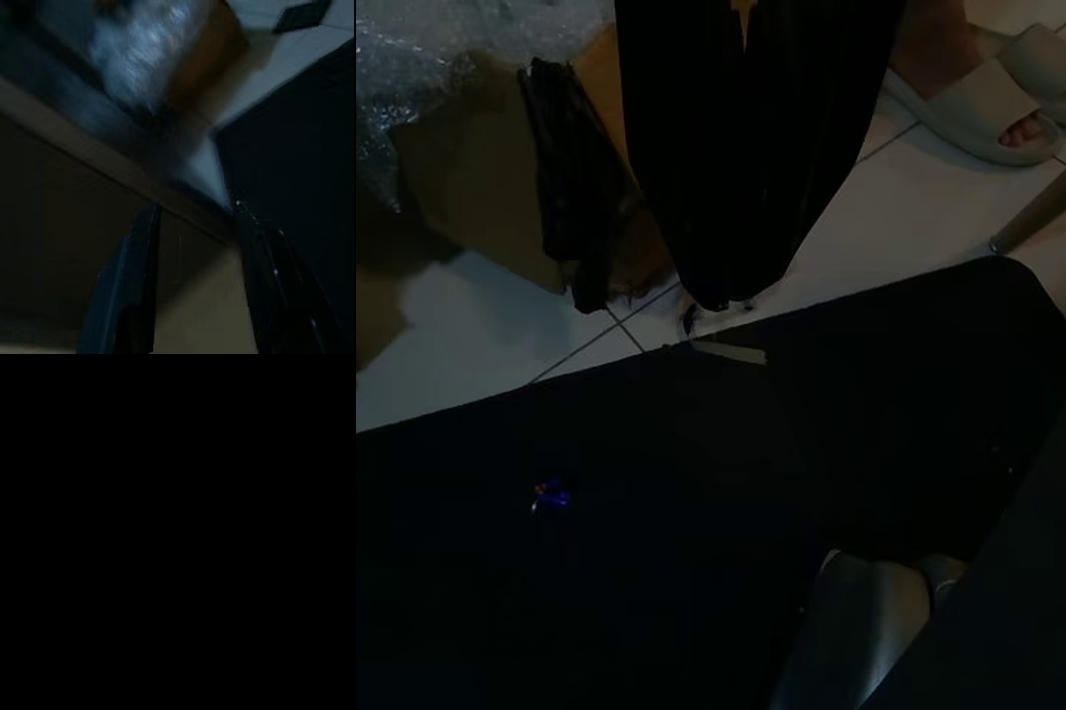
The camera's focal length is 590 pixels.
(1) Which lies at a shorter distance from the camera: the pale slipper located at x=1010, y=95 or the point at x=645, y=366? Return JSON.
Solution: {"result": "point at x=645, y=366"}
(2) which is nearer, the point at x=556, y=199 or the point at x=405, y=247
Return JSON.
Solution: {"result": "point at x=556, y=199"}
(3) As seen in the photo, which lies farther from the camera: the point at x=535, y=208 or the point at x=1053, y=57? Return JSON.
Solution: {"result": "point at x=1053, y=57"}
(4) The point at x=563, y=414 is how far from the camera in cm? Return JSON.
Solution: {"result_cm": 70.4}
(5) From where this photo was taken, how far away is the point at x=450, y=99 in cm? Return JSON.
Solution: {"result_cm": 50.6}
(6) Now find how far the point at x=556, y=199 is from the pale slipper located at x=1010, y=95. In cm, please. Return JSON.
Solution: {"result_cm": 78.7}
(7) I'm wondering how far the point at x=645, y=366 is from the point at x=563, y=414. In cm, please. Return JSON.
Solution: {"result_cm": 11.8}
